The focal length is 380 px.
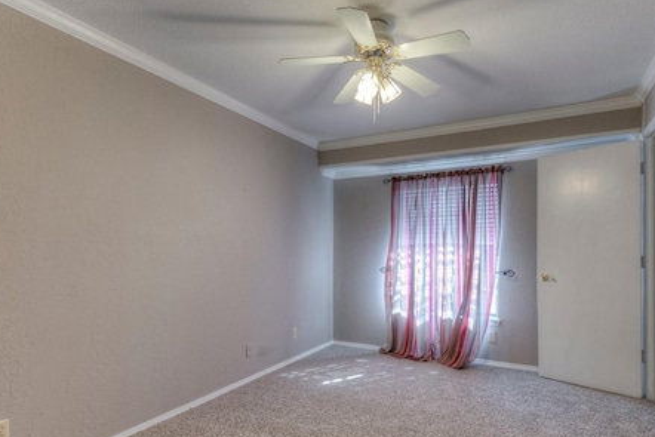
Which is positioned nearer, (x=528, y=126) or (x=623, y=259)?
(x=623, y=259)

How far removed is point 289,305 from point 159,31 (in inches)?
97.2

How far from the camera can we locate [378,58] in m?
2.10

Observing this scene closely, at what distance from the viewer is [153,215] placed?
262 cm

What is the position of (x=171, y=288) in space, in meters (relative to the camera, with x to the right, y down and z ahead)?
(-1.05, 0.49, 2.68)

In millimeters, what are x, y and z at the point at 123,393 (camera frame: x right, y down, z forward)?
(-1222, 1068, 2346)

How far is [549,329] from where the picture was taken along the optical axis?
3.15 meters

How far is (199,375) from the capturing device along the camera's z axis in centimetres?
282

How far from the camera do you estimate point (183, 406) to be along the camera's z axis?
268 centimetres

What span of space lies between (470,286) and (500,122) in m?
1.55

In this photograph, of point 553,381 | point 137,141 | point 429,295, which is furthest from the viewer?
point 429,295

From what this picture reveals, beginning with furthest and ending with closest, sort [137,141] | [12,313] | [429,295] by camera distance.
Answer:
[429,295] → [137,141] → [12,313]

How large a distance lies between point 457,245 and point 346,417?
81.3 inches

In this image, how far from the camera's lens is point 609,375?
276 cm

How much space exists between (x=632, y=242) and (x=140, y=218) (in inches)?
139

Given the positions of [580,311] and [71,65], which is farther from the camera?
[580,311]

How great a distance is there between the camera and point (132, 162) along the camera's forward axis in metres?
2.52

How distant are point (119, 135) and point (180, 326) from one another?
1.29 m

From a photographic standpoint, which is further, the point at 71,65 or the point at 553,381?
the point at 553,381

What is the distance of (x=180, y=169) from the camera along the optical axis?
2815 millimetres

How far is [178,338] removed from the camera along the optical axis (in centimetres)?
271

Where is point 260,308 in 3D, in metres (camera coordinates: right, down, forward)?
(-0.58, 0.82, 3.41)

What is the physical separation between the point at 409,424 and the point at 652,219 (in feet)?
7.75
